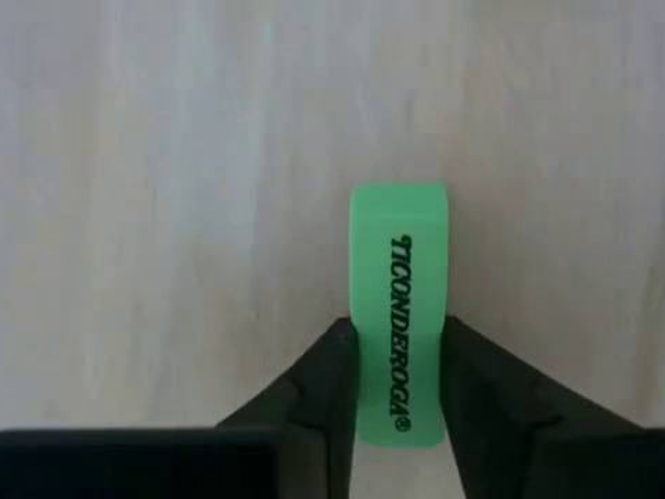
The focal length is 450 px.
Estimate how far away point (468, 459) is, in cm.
8.2
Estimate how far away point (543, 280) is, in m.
0.102
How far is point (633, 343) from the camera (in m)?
0.101
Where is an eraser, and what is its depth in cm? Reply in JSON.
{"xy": [398, 209], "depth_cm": 9.5}
